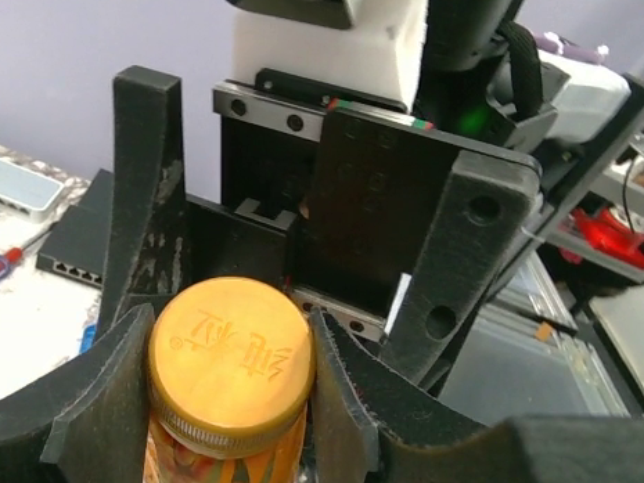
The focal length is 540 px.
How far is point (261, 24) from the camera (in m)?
0.16
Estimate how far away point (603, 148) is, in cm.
43.7
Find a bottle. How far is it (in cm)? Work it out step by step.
Position in the image: (230, 342)
Opposite edges: (152, 405), (305, 411)
Apparent size = √((305 - 152)² + (411 - 405)²) = 153 px
Physical size ≈ 3.5 cm
Depth = focal length · physical size / apparent size = 540 · 3.5 / 153 = 12.4 cm
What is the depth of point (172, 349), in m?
0.12
